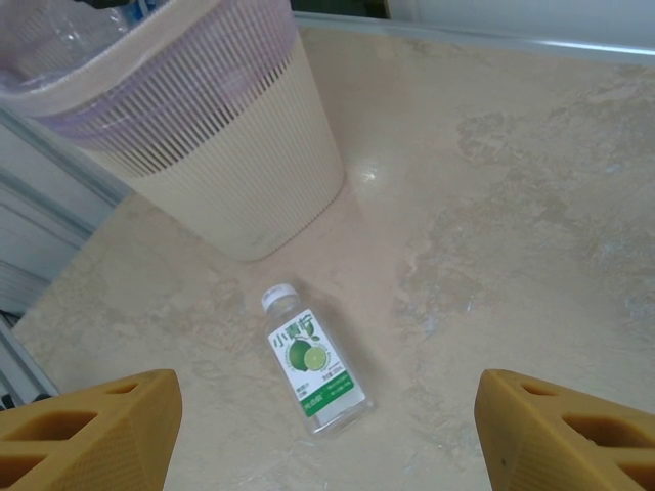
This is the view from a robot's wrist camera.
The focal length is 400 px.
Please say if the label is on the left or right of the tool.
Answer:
left
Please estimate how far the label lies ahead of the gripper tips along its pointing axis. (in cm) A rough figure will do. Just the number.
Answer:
22
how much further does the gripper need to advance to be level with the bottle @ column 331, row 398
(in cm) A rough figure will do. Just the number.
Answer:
19
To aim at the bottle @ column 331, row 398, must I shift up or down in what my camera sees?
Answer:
down
